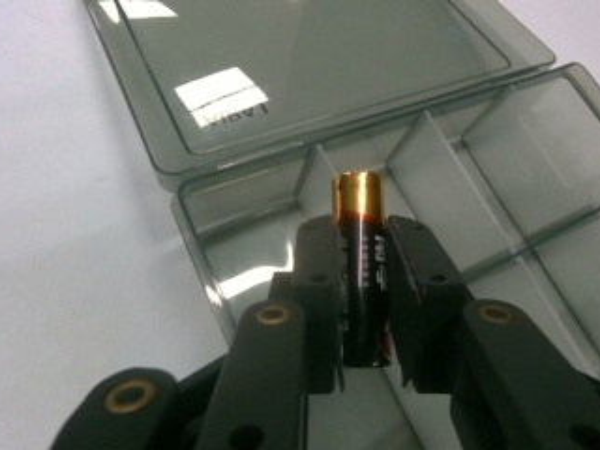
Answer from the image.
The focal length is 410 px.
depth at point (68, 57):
181 mm
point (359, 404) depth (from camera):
149 mm
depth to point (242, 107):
188 mm
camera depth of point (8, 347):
136 mm
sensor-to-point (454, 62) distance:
228 mm
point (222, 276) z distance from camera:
156 mm
